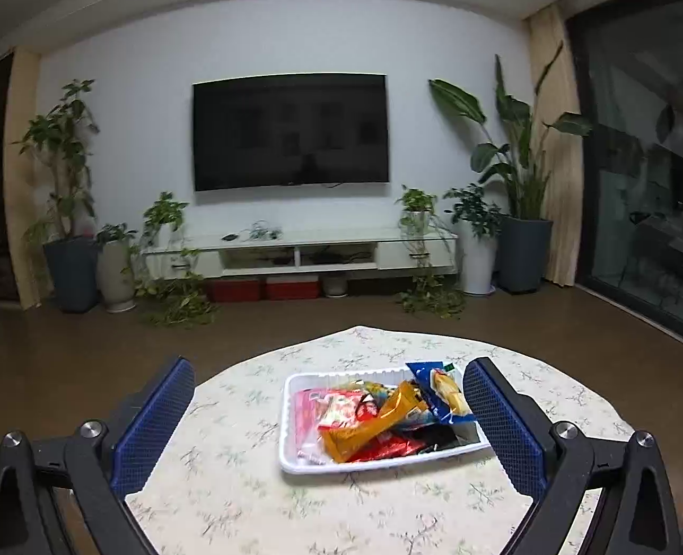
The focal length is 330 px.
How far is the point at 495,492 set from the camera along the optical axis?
0.903ft

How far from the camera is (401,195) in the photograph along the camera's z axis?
2228 mm

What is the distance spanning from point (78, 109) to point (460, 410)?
259.8 centimetres

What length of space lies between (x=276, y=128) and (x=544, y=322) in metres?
2.117

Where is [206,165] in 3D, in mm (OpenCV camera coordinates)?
(-911, -753, 1982)

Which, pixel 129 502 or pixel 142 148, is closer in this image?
pixel 129 502

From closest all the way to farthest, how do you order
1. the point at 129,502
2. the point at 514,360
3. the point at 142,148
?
the point at 129,502, the point at 514,360, the point at 142,148

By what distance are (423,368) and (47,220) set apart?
2.709 metres

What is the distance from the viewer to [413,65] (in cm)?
200.3

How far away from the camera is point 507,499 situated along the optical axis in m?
0.261

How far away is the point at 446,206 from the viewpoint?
7.084 ft

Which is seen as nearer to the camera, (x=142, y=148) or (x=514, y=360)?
(x=514, y=360)

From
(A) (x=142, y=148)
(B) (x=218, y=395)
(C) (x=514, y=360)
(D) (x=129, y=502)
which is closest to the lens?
(D) (x=129, y=502)

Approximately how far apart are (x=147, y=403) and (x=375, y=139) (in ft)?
7.404

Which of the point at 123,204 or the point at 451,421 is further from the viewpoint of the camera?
the point at 123,204

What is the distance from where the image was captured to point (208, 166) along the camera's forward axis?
1.986m

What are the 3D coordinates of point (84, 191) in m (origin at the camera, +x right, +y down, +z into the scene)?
(-1.843, -0.604, 1.751)

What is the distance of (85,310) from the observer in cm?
183.3

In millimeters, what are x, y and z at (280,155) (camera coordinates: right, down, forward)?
(-400, -810, 2044)

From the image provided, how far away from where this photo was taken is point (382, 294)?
219.6 cm

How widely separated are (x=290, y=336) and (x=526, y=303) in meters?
1.565

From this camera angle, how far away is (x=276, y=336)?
1.657 m

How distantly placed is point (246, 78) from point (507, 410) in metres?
2.370
